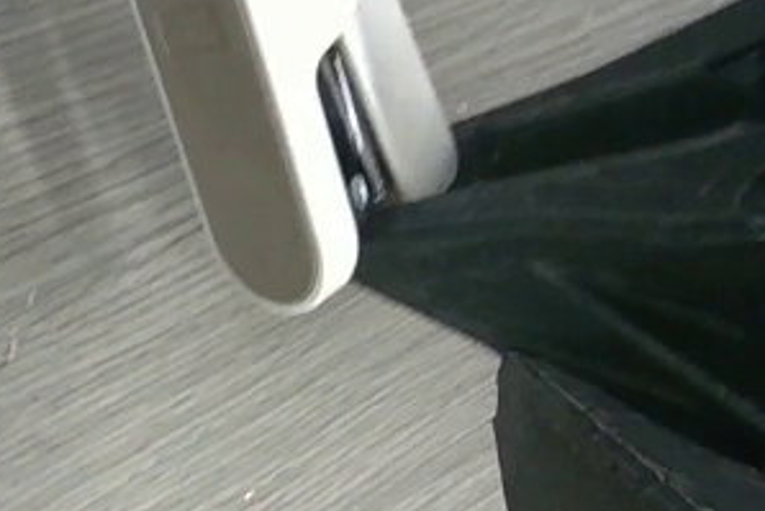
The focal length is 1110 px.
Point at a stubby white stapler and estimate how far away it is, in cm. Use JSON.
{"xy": [309, 124], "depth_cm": 16.4}
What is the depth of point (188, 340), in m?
0.25
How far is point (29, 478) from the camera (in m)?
0.23
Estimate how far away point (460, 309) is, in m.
0.18
